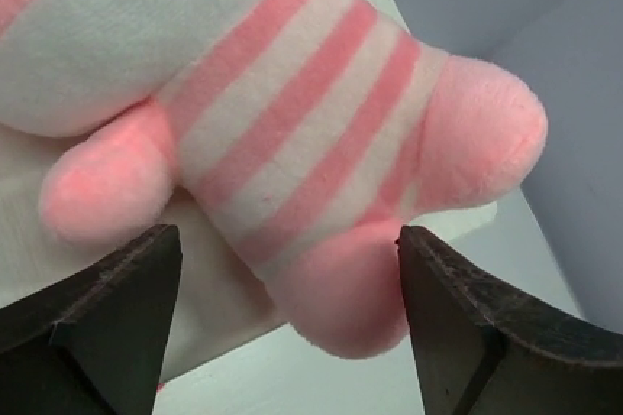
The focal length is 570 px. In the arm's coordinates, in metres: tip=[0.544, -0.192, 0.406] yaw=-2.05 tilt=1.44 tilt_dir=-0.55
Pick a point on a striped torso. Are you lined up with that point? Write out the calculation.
Striped torso: pixel (296, 119)
Spot straight below the gripper: (289, 233)
Gap right in the image ≈ -0.008 m
Gap up in the image ≈ 0.023 m
Image right, in the arm's axes = (cos(yaw), sin(yaw)) = (cos(-2.05), sin(-2.05)) = (-0.461, -0.887)
Image up, in the arm's axes = (-sin(yaw), cos(yaw)) = (0.887, -0.461)
Move = gap right · image right + gap up · image up = -0.008 · (-0.461, -0.887) + 0.023 · (0.887, -0.461) = (0.024, -0.004) m
New position = tip + move = (0.544, -0.192) + (0.024, -0.004) = (0.568, -0.196) m
Distance to move = √(0.024² + (-0.004)²) = 0.024 m
Lined up (within 0.02 m)? 0.024 ≥ 0.02, so no
